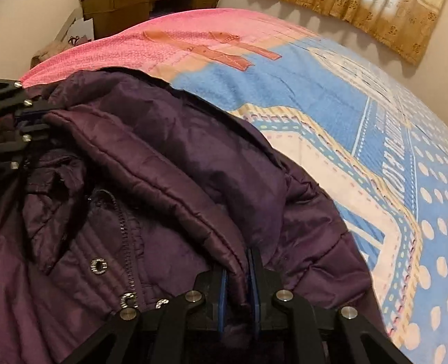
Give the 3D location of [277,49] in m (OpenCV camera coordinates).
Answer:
(0.124, -0.325, 0.437)

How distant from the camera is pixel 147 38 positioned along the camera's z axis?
369mm

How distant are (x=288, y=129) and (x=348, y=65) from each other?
19.50 inches

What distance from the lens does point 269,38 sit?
493 mm

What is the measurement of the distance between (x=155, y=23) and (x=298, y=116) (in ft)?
1.64

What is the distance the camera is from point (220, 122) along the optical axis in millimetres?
168

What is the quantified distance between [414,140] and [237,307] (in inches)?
19.23

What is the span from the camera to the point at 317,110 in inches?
10.99

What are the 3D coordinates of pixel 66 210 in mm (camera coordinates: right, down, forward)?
(-119, 18, 129)

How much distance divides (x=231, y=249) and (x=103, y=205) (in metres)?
0.10

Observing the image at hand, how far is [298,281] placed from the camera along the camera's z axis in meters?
0.12

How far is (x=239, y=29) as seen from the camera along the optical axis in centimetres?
50.3

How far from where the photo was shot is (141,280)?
11.6 cm

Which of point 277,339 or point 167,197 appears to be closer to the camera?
point 277,339

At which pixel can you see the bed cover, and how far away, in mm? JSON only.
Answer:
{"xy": [387, 154], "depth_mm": 257}

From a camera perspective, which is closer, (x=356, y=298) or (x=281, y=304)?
(x=281, y=304)

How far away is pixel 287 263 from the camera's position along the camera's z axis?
0.13 metres

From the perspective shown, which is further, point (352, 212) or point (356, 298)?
point (352, 212)
